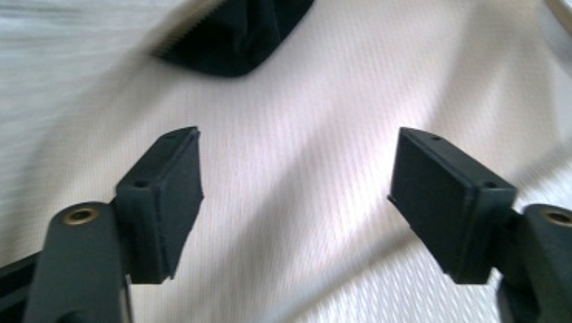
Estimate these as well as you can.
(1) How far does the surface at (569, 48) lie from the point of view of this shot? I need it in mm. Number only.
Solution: 226
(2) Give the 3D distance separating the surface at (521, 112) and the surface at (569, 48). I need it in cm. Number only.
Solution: 7.3
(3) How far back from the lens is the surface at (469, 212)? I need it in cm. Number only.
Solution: 6.7
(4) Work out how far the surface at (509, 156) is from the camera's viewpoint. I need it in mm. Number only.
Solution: 186
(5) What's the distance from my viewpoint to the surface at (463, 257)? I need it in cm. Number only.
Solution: 7.0
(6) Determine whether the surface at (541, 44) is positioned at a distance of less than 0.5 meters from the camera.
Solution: Yes.
